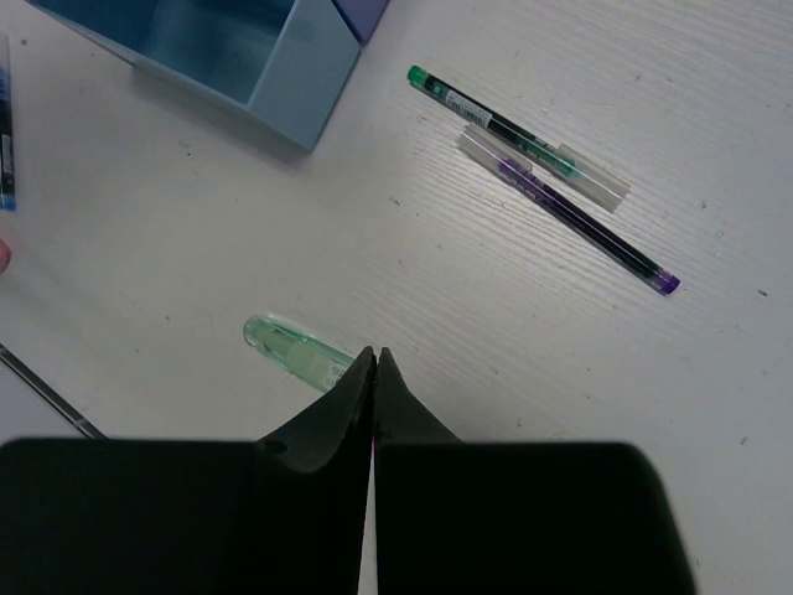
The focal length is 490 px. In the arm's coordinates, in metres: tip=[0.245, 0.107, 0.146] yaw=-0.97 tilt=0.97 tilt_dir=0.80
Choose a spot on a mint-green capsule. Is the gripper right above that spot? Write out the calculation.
Mint-green capsule: at (291, 351)
Going straight down, the gripper lands at: (450, 346)
Gap right in the image ≈ -0.095 m
Gap up in the image ≈ -0.005 m
Image right, in the arm's axes = (cos(yaw), sin(yaw)) = (cos(-0.97), sin(-0.97)) = (0.565, -0.825)
Image up, in the arm's axes = (-sin(yaw), cos(yaw)) = (0.825, 0.565)
Move = gap right × image right + gap up × image up = -0.095 × (0.565, -0.825) + (-0.005) × (0.825, 0.565) = (-0.058, 0.076) m
Goal = tip + move = (0.245, 0.107) + (-0.058, 0.076) = (0.187, 0.183) m
Length of the move = √((-0.058)² + 0.076²) = 0.096 m
Lined up (within 0.02 m)? 0.096 ≥ 0.02, so no
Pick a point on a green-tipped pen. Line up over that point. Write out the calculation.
Green-tipped pen: at (496, 122)
Going straight down, the gripper lands at: (450, 346)
Gap right in the image ≈ 0.028 m
Gap up in the image ≈ 0.125 m
Image right, in the arm's axes = (cos(yaw), sin(yaw)) = (cos(-0.97), sin(-0.97)) = (0.565, -0.825)
Image up, in the arm's axes = (-sin(yaw), cos(yaw)) = (0.825, 0.565)
Move = gap right × image right + gap up × image up = 0.028 × (0.565, -0.825) + 0.125 × (0.825, 0.565) = (0.119, 0.048) m
Goal = tip + move = (0.245, 0.107) + (0.119, 0.048) = (0.364, 0.155) m
Length of the move = √(0.119² + 0.048²) = 0.128 m
Lined up to begin with (within 0.02 m)? 0.128 ≥ 0.02, so no
